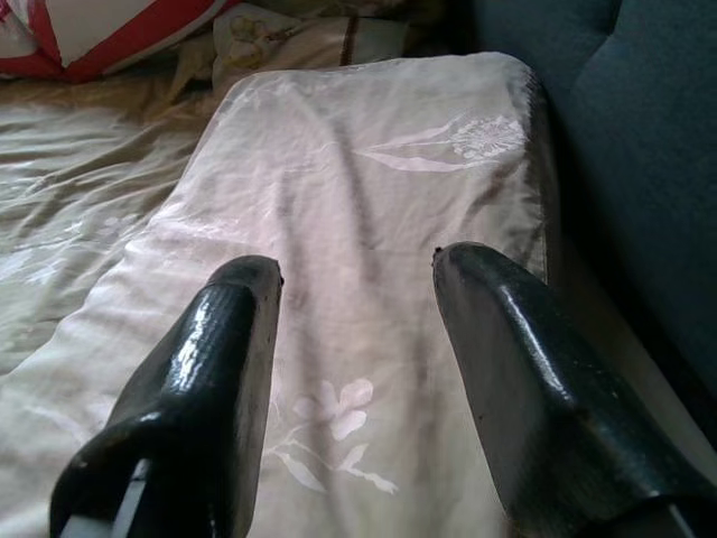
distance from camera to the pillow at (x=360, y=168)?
38.9 centimeters
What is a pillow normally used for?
Resting the head on
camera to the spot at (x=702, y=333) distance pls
31.9 centimeters
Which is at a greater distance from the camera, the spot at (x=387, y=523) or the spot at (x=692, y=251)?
the spot at (x=692, y=251)
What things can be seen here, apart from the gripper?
Floral bedding, a fabric-covered cushion, red and white fabric, a dark upholstered surface
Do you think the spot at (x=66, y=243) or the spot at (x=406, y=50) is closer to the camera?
the spot at (x=66, y=243)
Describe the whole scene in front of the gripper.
Two shiny black gripper fingers reach out over pale bedding with a floral pattern. A raised, fabric-covered block or cushion lies between and beyond them, next to a dark blue-grey upholstered surface. Red and white fabric can be seen in the far left corner.
